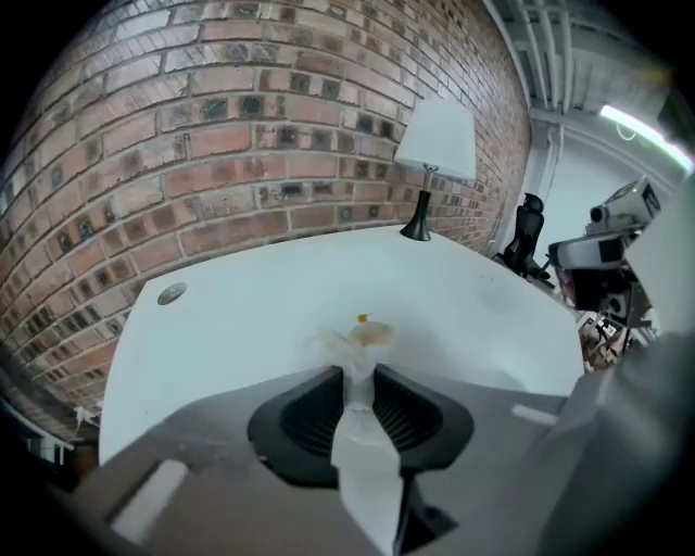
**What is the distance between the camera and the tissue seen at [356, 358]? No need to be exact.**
10 cm

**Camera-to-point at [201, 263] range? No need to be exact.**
27 cm

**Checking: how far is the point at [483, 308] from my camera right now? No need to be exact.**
22 cm

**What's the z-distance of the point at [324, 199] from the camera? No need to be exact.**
37 cm

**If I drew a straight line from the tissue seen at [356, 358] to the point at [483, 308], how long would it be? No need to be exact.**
24 cm

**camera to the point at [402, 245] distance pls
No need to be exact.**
40 cm

